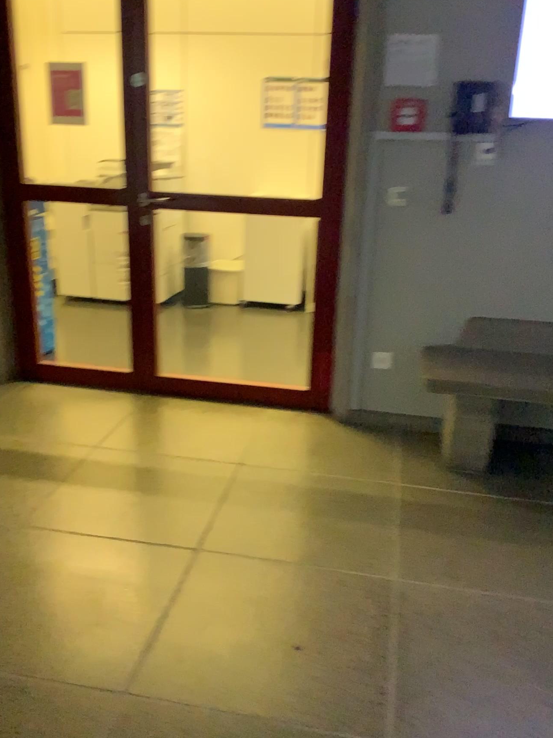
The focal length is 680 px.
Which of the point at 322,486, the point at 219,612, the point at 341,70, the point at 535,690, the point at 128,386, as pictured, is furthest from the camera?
the point at 128,386

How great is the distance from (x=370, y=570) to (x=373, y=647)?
377 millimetres

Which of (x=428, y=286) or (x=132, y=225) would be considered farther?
(x=132, y=225)

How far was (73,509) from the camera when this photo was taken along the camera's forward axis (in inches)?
103

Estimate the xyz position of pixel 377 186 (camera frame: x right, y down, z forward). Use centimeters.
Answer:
(47, -85, 319)

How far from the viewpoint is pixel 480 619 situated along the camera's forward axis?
7.00ft

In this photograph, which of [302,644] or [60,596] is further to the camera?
[60,596]

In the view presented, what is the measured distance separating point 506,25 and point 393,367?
62.3 inches

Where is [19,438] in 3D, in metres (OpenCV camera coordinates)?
(-1.20, 0.32, 3.19)

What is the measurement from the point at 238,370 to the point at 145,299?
0.65m

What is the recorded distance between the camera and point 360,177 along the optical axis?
3.19 meters

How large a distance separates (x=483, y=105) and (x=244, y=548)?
2084 millimetres

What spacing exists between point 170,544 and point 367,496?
0.85 metres

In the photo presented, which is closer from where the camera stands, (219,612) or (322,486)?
(219,612)

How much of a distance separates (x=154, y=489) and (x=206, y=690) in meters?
1.09

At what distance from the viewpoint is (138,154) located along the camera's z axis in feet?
11.3

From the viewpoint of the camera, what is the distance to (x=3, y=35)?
11.2 ft

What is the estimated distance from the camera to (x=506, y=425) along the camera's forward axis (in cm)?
338

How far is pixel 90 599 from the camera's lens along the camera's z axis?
213 cm

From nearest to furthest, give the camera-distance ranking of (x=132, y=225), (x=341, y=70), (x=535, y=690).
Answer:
(x=535, y=690) < (x=341, y=70) < (x=132, y=225)

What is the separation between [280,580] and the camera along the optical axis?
2.28 meters

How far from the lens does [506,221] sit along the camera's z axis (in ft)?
10.2

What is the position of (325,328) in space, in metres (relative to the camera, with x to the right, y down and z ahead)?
(0.25, -0.21, 3.55)
